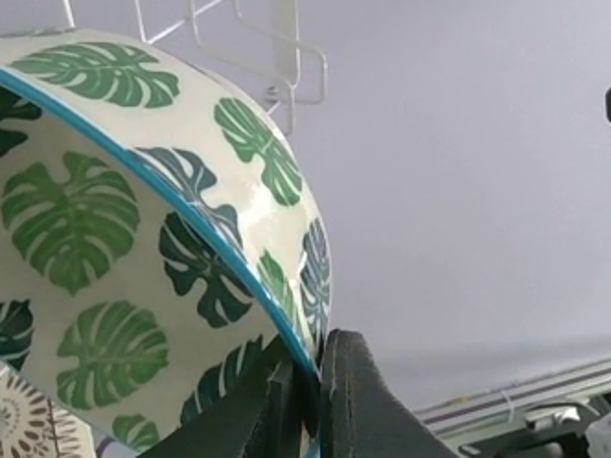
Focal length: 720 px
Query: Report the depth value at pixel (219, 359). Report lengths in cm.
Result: 18.2 centimetres from the camera.
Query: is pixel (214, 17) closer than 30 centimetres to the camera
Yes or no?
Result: No
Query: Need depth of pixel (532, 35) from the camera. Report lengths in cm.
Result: Its depth is about 64.3 centimetres.
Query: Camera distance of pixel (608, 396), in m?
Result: 0.960 metres.
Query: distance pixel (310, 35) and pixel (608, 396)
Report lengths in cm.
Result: About 67.2 centimetres apart.
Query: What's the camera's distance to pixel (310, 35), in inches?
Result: I'd estimate 23.7 inches.
